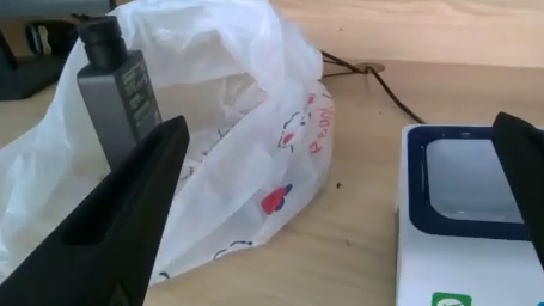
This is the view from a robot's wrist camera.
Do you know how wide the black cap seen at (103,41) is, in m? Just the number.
0.032
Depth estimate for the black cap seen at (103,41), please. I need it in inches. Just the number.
13.2
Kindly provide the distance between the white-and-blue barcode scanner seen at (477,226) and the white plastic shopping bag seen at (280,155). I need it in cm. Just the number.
15.2
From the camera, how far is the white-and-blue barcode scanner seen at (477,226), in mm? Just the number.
195
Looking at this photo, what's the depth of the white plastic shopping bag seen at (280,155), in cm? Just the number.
29.8
